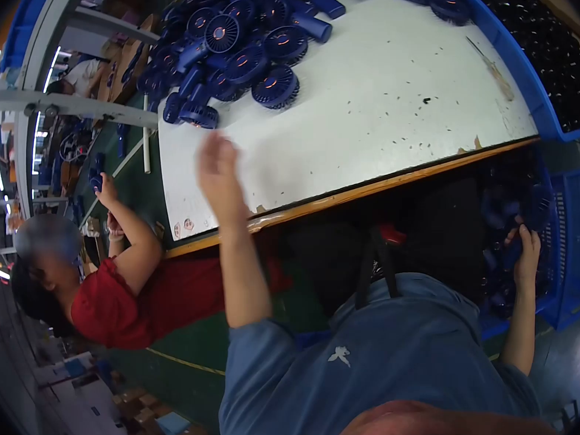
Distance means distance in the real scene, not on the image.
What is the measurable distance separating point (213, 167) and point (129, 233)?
46.3 cm

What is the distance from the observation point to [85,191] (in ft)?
3.963

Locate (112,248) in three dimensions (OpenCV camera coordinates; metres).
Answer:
(-0.708, 0.123, 0.698)

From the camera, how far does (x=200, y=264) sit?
27.49 inches

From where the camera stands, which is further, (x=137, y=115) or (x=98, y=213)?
(x=98, y=213)

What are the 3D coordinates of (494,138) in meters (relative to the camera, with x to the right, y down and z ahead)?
(0.332, -0.129, 0.240)

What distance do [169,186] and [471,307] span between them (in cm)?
78.4

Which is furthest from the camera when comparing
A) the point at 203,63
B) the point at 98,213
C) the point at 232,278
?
the point at 98,213

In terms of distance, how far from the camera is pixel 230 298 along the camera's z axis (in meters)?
0.373

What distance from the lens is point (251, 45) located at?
36.1 centimetres

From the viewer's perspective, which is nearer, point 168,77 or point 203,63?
point 203,63

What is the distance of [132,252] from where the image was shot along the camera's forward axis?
1.673ft

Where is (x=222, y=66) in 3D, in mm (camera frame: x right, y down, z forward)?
(-140, -307, 376)

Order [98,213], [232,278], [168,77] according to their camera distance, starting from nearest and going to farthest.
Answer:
[232,278] → [168,77] → [98,213]

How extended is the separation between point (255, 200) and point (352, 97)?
258 millimetres

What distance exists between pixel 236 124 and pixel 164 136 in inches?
11.02

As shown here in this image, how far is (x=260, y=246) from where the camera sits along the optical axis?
102.4cm

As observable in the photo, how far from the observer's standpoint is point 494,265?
528 millimetres

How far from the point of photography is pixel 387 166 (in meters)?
0.324

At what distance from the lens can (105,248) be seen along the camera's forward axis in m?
0.931

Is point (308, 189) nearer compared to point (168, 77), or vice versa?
point (308, 189)

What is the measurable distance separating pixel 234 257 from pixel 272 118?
26.4 centimetres

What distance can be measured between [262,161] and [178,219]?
0.935 feet
